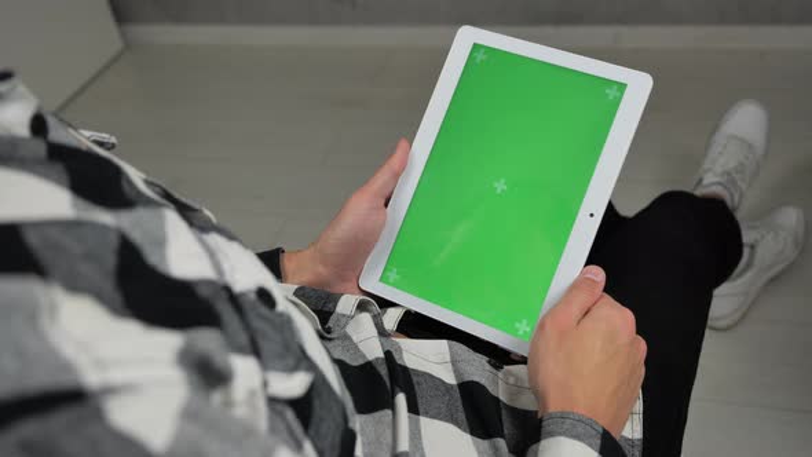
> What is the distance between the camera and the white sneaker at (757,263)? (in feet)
Roughly 4.8 ft from the viewpoint.
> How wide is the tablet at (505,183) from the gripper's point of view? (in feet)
Approximately 0.7 ft.
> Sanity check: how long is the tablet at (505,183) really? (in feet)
around 1.0 ft
